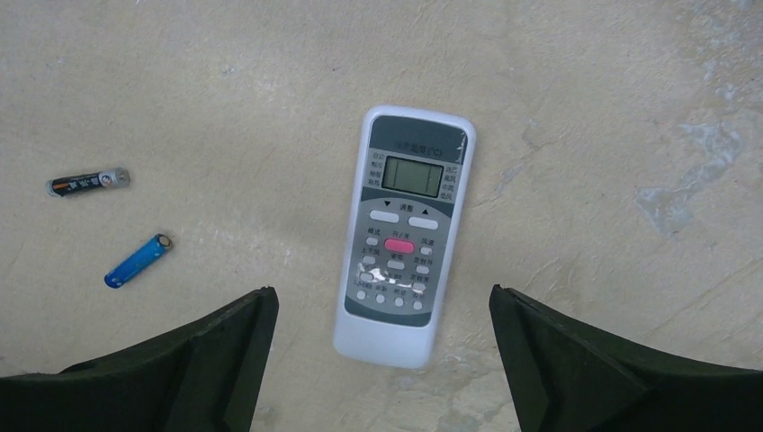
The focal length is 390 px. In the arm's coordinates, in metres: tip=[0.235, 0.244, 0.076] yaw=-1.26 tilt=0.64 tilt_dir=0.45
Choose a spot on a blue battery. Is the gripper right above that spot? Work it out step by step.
Blue battery: pixel (157, 247)
Where the gripper would land: (393, 257)
Gap right in the image ≈ -0.129 m
Gap up in the image ≈ 0.000 m
Image right, in the arm's axes = (cos(yaw), sin(yaw)) = (cos(-1.26), sin(-1.26)) = (0.306, -0.952)
Image up, in the arm's axes = (-sin(yaw), cos(yaw)) = (0.952, 0.306)
Move = gap right * image right + gap up * image up = -0.129 * (0.306, -0.952) + 0.000 * (0.952, 0.306) = (-0.039, 0.123) m
Goal = tip + move = (0.235, 0.244) + (-0.039, 0.123) = (0.196, 0.367) m
Distance to move = sqrt((-0.039)^2 + 0.123^2) = 0.129 m
Lined up (within 0.02 m)? 0.129 >= 0.02, so no
